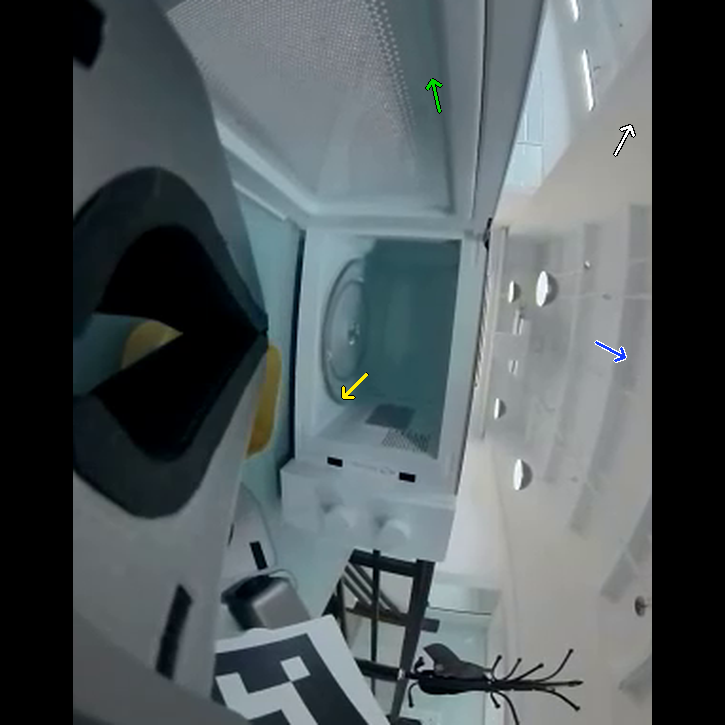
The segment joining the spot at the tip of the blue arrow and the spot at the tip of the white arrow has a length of 3.05m.
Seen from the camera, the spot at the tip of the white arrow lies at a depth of 1.44m.
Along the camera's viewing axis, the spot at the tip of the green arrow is 0.10m out.
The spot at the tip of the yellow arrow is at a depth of 0.51m.
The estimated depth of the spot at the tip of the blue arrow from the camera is 3.10m.
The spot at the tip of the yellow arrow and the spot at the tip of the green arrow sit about 0.46m from each other.
